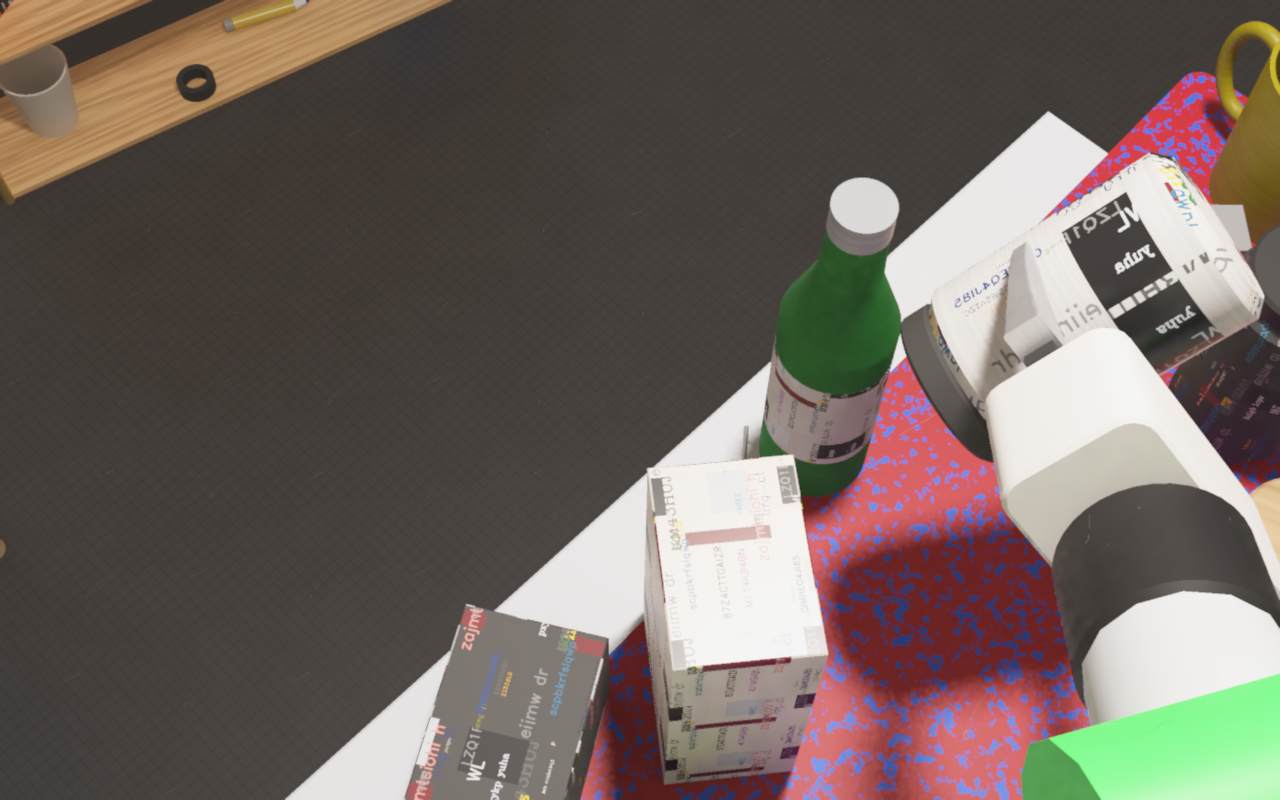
depth to the mug near [1251, 136] (centimeters) ... 95.7
lens-to-bottle near [835, 345] distance (centimeters) ... 78.8
range the box near [730, 617] to the bottle near [835, 345] (centimeters) ... 15.5
the spot at [913, 676] or the box near [730, 617] farther away ... spot at [913, 676]
